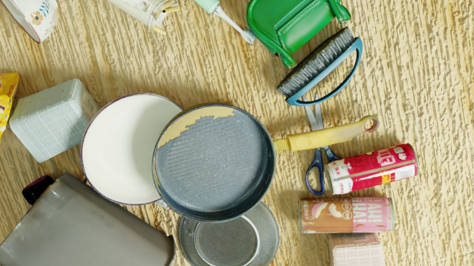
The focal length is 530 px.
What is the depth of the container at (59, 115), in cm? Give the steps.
Opposite edges: (17, 137), (93, 99)
True size across the view ≈ 13.9 cm
Size in the image = √((93 − 17)² + (137 − 99)²) = 85 px
Depth = focal length × true size ÷ size in the image = 530 × 13.9 ÷ 85 = 86.7 cm
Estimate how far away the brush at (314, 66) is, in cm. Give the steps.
Opposite edges: (288, 103), (359, 38)
True size across the view ≈ 14.7 cm
Size in the image = √((359 − 288)² + (103 − 38)²) = 96 px
Depth = focal length × true size ÷ size in the image = 530 × 14.7 ÷ 96 = 81.2 cm
